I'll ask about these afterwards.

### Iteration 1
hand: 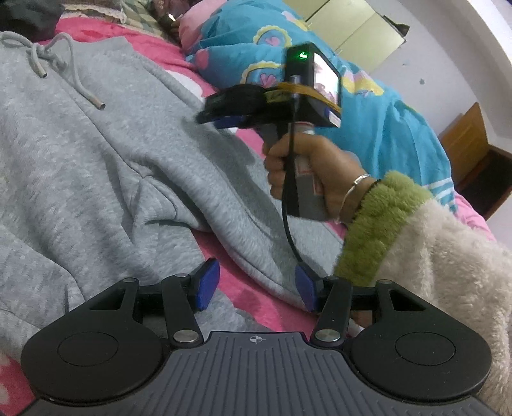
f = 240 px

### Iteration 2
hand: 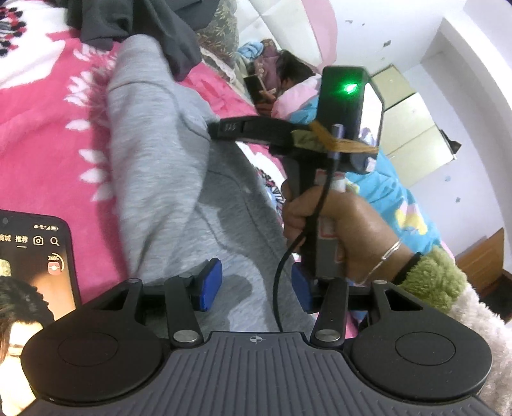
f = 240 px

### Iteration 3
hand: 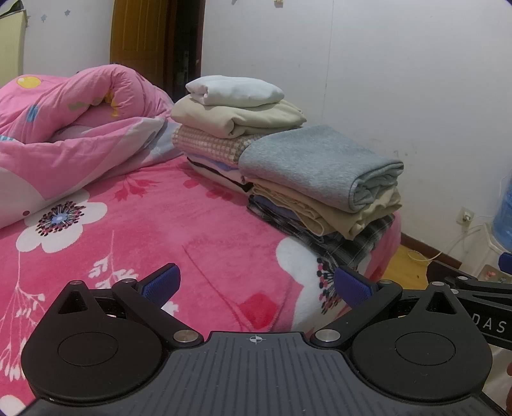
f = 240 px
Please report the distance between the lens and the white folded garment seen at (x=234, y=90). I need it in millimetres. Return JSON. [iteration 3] {"result_mm": 437}
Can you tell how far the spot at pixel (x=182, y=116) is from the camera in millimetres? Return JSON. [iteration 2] {"result_mm": 171}
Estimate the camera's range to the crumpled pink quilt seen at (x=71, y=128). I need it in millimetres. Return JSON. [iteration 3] {"result_mm": 534}
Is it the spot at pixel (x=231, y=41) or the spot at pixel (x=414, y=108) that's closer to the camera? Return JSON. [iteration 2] {"result": "spot at pixel (x=231, y=41)"}
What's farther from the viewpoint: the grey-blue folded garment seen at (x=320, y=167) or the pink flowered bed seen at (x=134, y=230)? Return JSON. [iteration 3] {"result": "pink flowered bed"}
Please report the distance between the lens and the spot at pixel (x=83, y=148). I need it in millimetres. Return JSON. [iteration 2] {"result_mm": 126}
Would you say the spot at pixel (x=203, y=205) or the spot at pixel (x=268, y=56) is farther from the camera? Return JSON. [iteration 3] {"result": "spot at pixel (x=268, y=56)"}
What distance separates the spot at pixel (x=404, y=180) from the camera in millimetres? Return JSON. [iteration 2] {"result_mm": 1888}
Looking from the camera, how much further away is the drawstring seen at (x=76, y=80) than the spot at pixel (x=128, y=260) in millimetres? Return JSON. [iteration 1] {"result_mm": 39}
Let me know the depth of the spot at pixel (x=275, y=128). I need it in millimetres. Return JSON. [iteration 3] {"result_mm": 476}
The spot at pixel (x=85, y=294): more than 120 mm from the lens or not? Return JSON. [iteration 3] {"result": false}
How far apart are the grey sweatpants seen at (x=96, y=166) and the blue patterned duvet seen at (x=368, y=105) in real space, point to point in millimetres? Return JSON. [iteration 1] {"result_mm": 439}
